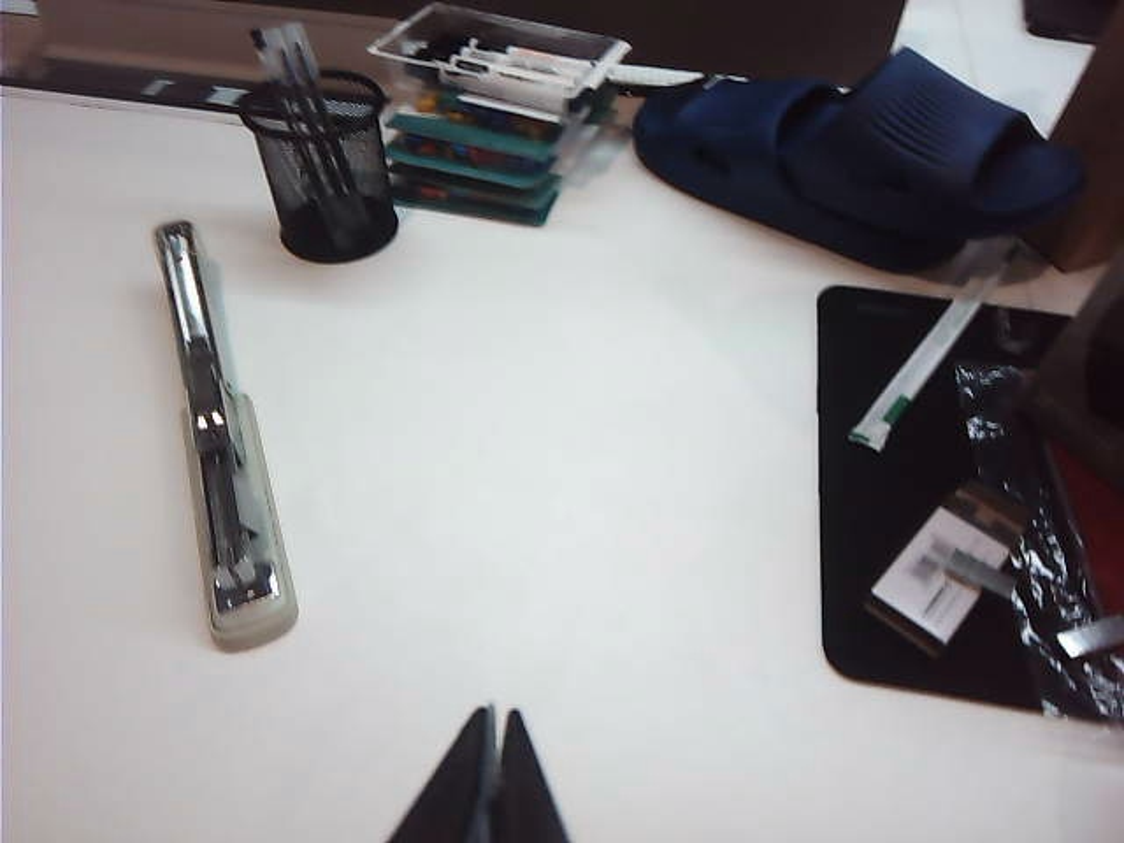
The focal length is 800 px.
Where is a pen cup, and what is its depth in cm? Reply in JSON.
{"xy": [325, 162], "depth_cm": 50.8}
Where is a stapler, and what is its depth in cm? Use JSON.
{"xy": [222, 461], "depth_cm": 40.2}
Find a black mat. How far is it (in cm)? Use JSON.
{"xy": [914, 494], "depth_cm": 42.8}
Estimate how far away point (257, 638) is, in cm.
36.5
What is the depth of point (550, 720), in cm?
34.5
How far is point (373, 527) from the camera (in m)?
0.41
